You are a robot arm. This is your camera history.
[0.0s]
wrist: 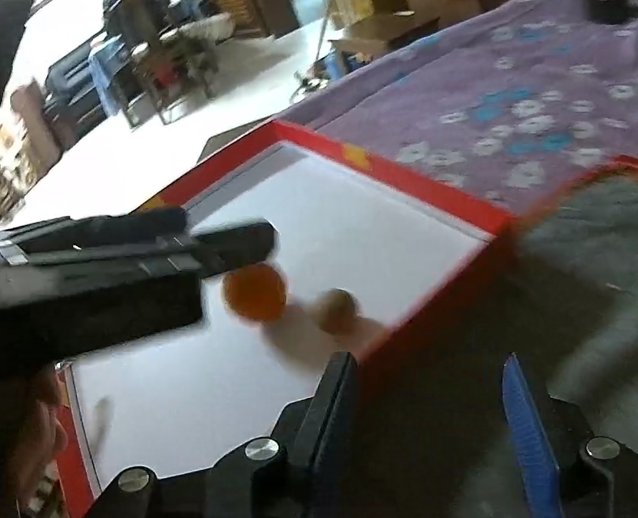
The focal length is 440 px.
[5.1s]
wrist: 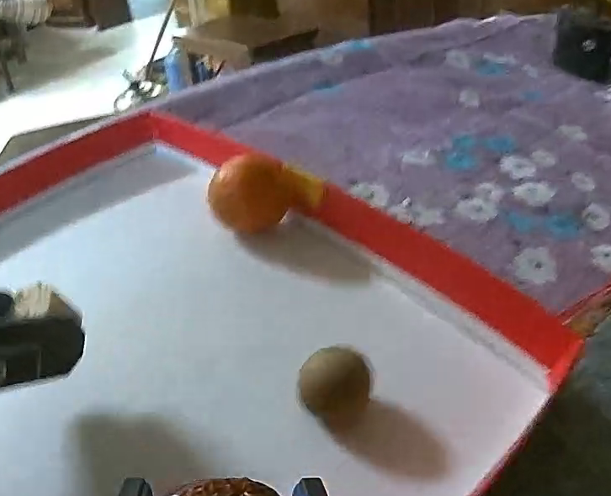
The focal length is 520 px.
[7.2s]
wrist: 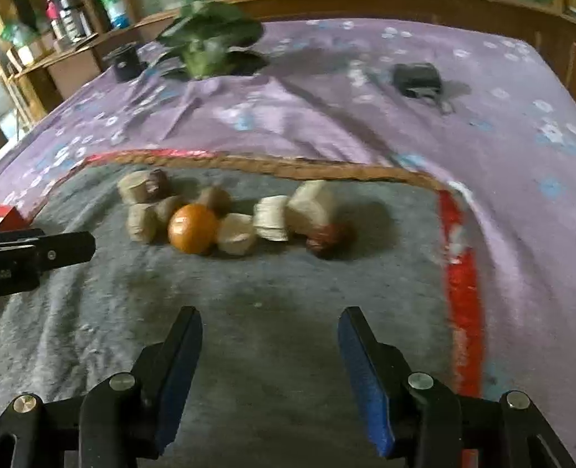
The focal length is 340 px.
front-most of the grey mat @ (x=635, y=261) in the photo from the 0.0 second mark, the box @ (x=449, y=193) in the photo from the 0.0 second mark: grey mat
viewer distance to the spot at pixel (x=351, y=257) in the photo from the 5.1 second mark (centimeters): 22.0
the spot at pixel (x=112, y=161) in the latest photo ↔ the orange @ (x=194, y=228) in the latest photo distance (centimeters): 18.2
